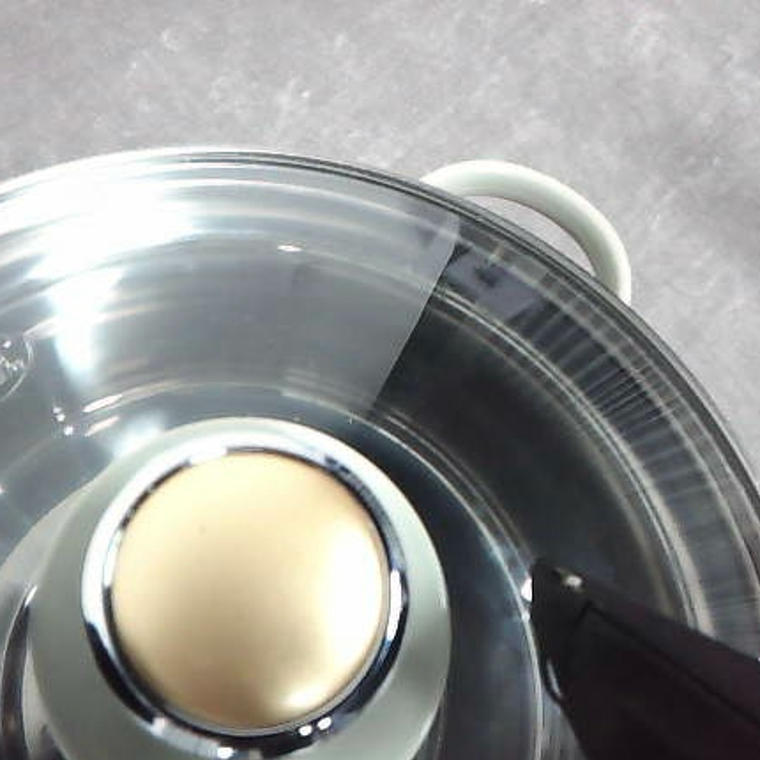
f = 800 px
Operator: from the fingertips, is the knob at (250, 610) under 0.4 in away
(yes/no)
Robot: No.
